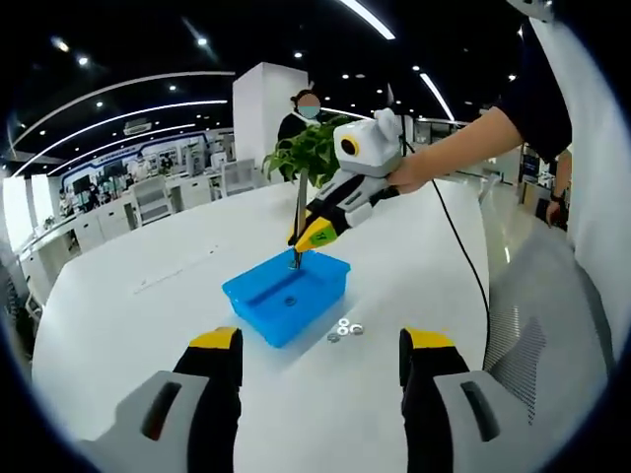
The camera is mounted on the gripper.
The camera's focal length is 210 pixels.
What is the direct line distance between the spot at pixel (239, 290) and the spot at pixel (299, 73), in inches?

158.5 in

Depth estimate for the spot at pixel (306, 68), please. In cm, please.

298.1 cm

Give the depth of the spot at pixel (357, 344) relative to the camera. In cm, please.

24.2 cm

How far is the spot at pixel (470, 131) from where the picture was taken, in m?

0.212 m

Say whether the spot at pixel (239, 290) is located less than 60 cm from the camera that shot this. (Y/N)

Y

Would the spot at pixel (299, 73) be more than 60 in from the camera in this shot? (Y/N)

Y

